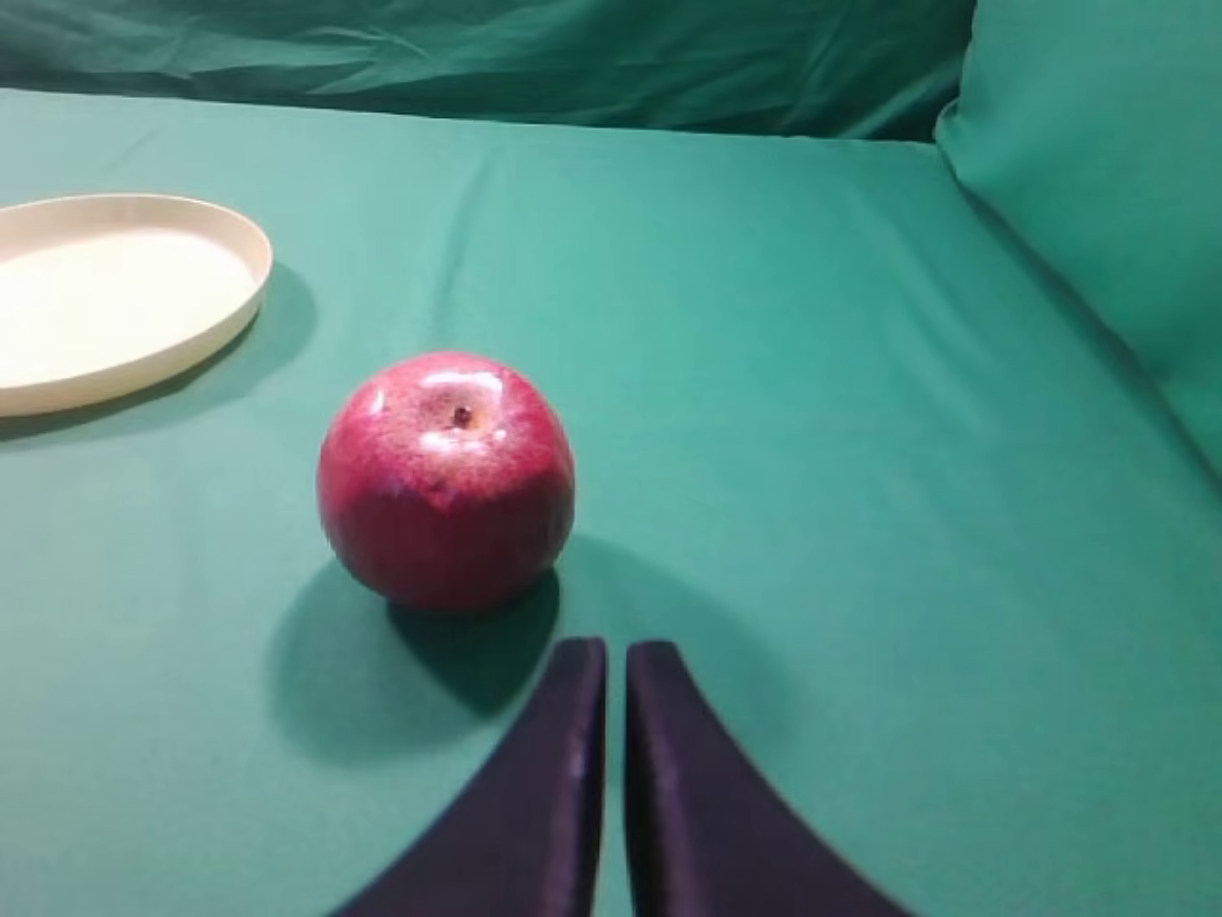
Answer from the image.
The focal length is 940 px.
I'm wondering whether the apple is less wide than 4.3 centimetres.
No.
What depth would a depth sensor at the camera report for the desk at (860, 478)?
Roughly 37.3 centimetres.
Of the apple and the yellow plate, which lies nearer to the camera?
The nearer one is the apple.
